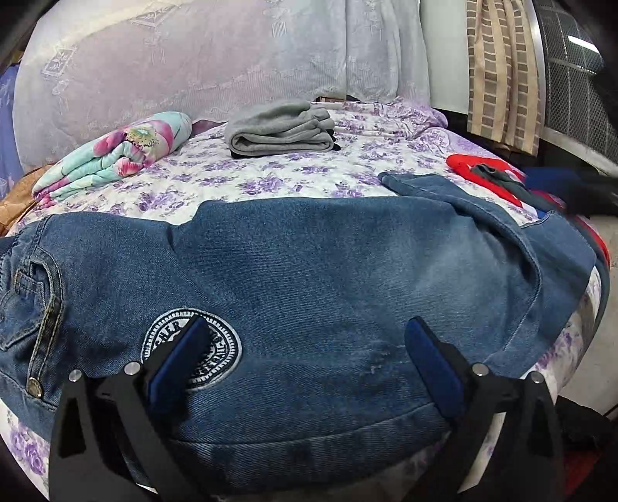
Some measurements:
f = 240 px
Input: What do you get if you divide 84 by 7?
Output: 12
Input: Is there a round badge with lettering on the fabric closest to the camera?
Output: Yes, there is.
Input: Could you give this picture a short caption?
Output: Gripper over denim on a flowery bed
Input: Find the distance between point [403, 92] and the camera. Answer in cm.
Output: 82.0 cm
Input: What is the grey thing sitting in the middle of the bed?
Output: It is a folded piece of grey cloth.
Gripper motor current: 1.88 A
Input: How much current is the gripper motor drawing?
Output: The gripper motor is drawing 1.88 A.
